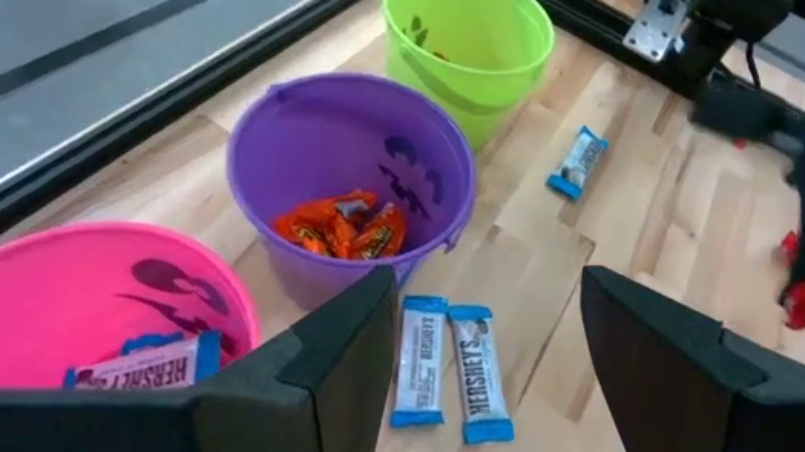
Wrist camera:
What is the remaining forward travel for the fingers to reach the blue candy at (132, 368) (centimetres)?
Around 13.3 centimetres forward.
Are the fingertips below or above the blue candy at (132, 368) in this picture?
The fingertips appear above the blue candy at (132, 368) in the picture.
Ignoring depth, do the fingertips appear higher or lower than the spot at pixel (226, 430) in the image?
In the image, the fingertips appear higher than the spot at pixel (226, 430).
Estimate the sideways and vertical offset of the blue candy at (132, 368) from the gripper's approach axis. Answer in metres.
You'd move 0.189 metres left and 0.131 metres down.
